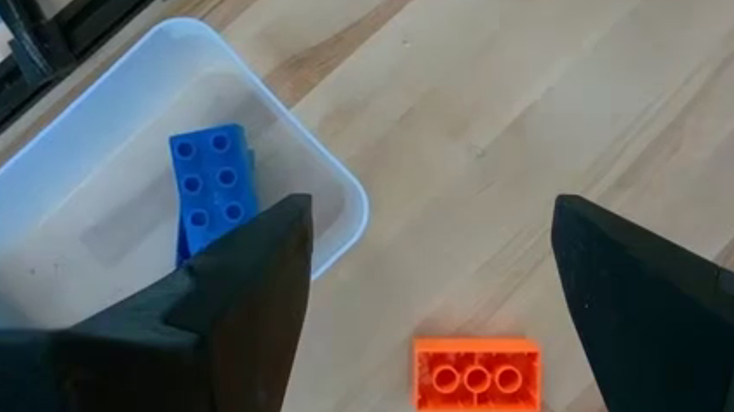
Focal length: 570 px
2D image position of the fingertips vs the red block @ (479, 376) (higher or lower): higher
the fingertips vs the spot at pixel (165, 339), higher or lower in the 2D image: higher
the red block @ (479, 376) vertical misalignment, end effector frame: down: 17 cm
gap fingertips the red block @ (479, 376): 21 cm
